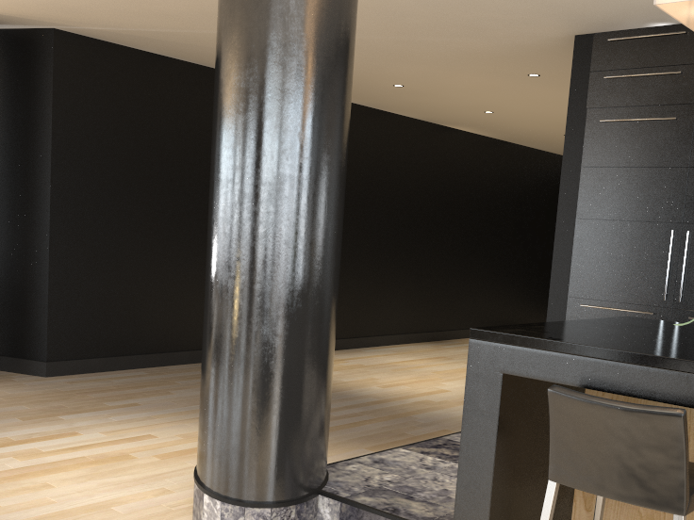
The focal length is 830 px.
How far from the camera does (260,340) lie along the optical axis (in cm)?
326

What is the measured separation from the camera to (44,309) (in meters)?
6.69

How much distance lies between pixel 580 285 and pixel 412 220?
4.78 meters

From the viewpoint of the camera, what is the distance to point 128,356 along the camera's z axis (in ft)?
23.8

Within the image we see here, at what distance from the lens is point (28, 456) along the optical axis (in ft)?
14.7

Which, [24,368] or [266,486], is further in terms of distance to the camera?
[24,368]

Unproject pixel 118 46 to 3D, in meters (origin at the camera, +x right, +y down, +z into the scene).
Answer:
(-1.88, -1.74, 7.05)

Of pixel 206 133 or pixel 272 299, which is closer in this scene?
pixel 272 299

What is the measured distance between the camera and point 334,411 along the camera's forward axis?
614 cm

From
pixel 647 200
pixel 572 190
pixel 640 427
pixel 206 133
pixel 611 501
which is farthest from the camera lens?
pixel 206 133

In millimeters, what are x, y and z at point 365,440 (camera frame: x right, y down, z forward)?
(119, 1170, 5316)

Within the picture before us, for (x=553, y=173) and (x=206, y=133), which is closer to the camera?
(x=206, y=133)

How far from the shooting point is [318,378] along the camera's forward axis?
11.2 ft

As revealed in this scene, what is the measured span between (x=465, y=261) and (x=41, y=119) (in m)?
6.15

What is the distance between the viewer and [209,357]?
11.3 ft

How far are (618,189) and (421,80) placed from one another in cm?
278

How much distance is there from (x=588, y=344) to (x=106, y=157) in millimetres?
5533

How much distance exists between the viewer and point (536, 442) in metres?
2.63

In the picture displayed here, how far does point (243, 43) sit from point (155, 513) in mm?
2076

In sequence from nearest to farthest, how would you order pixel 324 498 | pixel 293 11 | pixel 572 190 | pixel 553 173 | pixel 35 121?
pixel 293 11 < pixel 324 498 < pixel 572 190 < pixel 35 121 < pixel 553 173

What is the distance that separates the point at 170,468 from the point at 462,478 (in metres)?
2.35

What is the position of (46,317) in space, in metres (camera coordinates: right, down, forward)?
(-2.42, 0.47, 6.69)

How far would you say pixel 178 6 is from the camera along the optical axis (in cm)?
570
